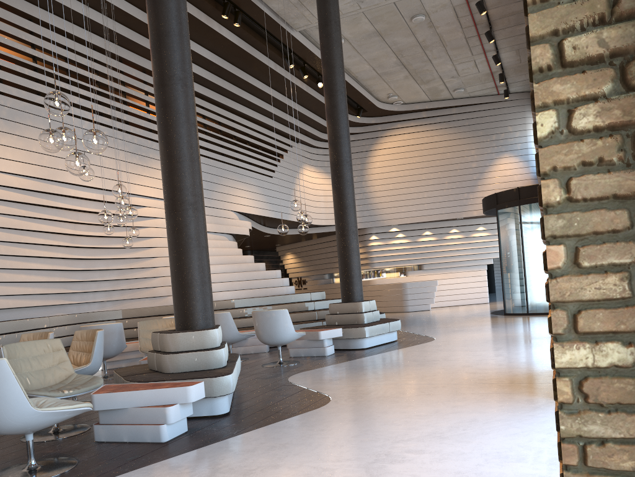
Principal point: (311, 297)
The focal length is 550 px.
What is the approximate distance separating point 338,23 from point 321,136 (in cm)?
721

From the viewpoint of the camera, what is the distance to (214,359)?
192 inches

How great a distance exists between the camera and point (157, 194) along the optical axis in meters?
10.0

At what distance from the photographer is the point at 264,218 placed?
14.1 m

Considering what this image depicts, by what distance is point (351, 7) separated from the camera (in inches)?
390

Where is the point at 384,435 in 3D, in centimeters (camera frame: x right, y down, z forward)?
(48, 90, 358)

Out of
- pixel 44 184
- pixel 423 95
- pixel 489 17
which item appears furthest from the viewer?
pixel 423 95

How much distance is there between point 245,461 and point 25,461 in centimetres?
162

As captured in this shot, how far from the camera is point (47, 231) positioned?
815 centimetres

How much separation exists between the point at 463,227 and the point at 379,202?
2827 millimetres

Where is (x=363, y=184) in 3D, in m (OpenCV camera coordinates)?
(1.63, -3.51, 16.91)

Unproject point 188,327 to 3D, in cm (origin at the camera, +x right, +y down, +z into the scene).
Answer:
(-114, 28, 506)

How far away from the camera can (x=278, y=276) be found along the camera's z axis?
11479 mm

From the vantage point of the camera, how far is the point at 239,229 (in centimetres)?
1234

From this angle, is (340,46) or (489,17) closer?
(340,46)

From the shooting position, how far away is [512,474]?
8.90 feet

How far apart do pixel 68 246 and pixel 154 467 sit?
6.45 metres

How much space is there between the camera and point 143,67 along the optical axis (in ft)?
32.4

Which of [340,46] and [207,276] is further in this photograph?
[340,46]

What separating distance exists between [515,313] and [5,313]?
988cm

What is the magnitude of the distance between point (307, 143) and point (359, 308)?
8703mm

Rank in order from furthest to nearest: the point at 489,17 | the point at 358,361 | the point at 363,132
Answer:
the point at 363,132
the point at 489,17
the point at 358,361
